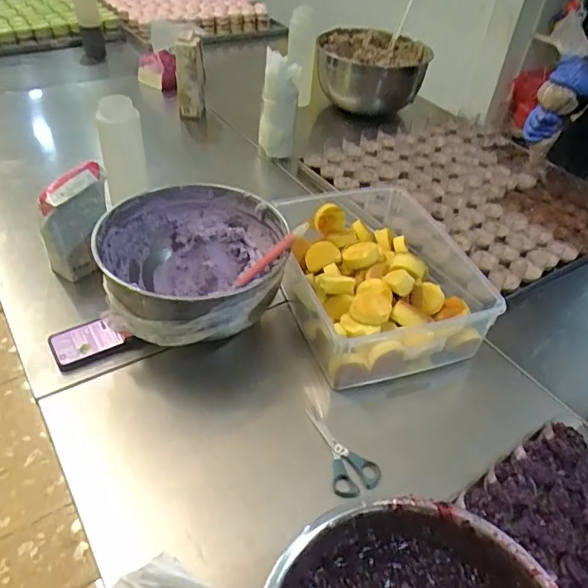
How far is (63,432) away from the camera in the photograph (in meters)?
0.719

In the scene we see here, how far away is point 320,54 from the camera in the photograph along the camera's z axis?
1458 millimetres

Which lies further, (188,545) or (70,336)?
(70,336)

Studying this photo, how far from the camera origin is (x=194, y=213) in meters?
0.931

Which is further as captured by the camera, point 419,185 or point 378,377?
point 419,185

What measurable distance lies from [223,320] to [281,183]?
0.684m

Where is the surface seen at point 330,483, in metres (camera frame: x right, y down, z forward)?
(0.048, 0.247, 0.682)

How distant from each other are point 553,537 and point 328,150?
0.901 m

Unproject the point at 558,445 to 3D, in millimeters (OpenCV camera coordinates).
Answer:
(353, 203, 698)

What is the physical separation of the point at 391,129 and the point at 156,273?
75.0cm

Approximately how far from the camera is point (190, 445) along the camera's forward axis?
0.741 m

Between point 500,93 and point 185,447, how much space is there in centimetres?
238.4

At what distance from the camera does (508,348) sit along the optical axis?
86.5 cm

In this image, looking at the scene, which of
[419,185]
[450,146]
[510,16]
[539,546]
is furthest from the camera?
[510,16]

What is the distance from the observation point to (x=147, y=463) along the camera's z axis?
2.279ft

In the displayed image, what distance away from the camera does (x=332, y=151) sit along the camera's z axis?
1.246 m

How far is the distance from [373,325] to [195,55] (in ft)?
3.018

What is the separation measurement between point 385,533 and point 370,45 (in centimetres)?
138.0

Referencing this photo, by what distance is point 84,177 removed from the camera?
0.849 m

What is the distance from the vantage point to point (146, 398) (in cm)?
79.7

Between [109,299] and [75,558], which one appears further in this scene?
[75,558]

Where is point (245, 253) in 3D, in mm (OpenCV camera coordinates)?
(-82, -70, 889)

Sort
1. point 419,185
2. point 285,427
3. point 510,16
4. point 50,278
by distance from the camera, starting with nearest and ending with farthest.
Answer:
1. point 285,427
2. point 50,278
3. point 419,185
4. point 510,16
